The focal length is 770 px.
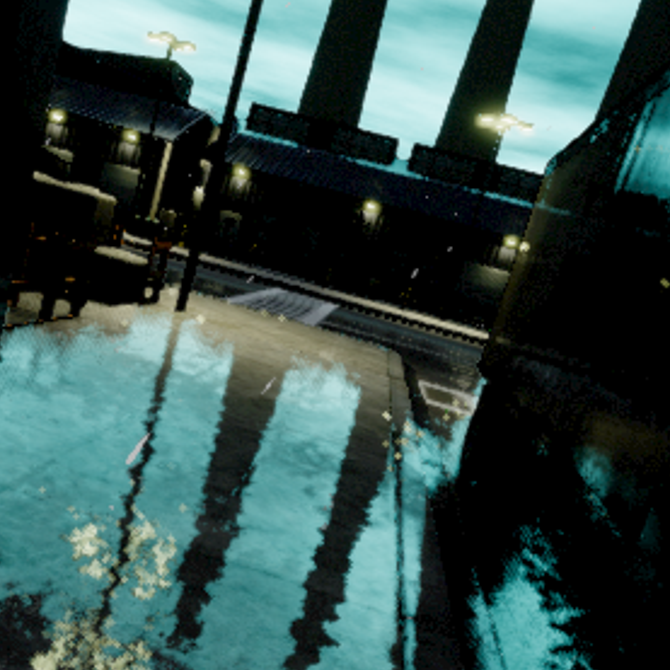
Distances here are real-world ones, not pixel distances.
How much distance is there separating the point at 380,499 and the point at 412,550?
112cm

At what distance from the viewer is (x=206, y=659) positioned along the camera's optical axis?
11.2 ft

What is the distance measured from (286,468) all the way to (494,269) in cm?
4921

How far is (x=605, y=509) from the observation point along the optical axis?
13.0 ft

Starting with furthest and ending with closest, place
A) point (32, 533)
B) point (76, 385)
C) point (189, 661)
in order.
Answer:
point (76, 385)
point (32, 533)
point (189, 661)

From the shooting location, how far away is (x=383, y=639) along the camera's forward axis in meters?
4.15

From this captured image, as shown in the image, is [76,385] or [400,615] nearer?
[400,615]

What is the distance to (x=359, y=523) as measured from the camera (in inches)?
233

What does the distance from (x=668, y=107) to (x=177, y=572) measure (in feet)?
14.1

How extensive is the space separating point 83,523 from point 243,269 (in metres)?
32.9

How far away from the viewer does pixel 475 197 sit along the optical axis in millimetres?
53191

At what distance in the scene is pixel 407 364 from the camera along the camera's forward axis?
19.2 metres

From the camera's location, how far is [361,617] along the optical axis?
4328mm

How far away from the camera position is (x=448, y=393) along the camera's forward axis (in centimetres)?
1666

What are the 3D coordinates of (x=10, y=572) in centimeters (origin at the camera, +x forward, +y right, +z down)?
(360, -161, 118)

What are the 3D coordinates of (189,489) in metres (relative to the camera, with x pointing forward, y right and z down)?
(5.51, -1.08, 1.15)

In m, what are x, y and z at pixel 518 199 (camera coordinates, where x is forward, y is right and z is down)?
(56.70, 12.39, -9.12)

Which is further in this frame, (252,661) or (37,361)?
(37,361)

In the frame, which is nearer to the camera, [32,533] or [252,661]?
[252,661]

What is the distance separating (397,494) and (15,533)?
3.72m

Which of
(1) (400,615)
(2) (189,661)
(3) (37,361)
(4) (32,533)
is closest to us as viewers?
(2) (189,661)

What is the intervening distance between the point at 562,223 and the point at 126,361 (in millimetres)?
5082

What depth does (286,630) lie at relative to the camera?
3915mm
